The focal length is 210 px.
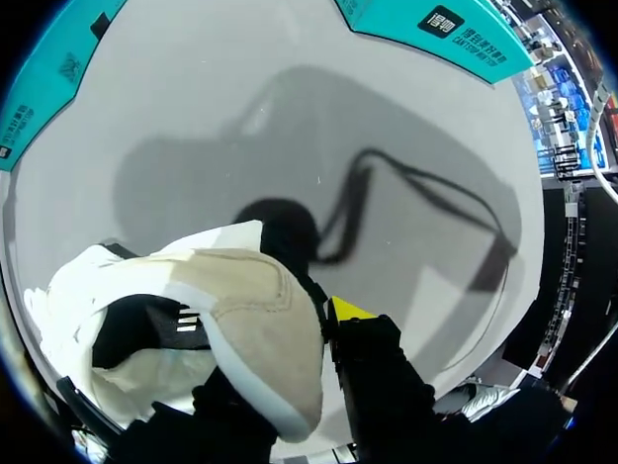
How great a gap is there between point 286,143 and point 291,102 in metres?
0.043

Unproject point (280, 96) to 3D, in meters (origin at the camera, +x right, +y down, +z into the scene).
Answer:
(-0.027, -0.123, 0.161)

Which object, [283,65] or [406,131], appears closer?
[283,65]

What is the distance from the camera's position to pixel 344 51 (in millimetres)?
169

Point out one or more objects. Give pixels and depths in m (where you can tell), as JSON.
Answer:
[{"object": "beige heel collar", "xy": [260, 312]}, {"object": "table", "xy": [417, 184], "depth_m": 0.196}]

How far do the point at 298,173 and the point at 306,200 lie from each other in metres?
0.024

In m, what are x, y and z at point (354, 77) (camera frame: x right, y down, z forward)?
(0.048, -0.162, 0.174)

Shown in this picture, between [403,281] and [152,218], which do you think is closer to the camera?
[152,218]

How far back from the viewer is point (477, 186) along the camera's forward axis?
8.64 inches

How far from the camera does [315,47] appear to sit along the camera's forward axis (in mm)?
163

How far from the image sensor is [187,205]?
0.153 meters

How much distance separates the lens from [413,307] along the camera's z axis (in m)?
0.206

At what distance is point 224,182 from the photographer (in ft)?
0.520

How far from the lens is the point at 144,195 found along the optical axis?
0.143 m

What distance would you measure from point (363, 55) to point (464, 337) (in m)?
0.430

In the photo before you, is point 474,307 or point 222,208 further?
point 474,307

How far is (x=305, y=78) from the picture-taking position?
164mm
